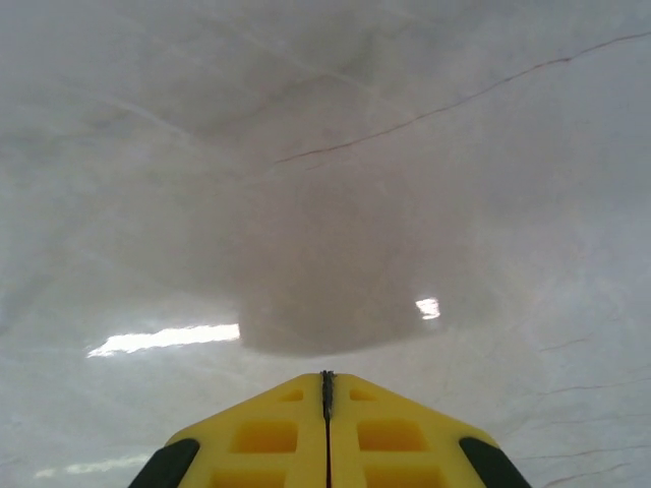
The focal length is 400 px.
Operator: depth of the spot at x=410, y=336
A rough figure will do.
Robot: 0.10 meters
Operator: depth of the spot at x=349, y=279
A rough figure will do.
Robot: 0.10 meters
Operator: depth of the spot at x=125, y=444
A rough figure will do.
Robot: 0.11 meters
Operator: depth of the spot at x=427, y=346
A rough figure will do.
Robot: 0.10 meters
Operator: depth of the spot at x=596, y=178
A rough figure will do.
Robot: 0.09 meters
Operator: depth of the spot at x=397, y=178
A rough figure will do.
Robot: 0.09 meters
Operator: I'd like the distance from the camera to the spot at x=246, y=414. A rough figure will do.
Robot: 0.07 meters
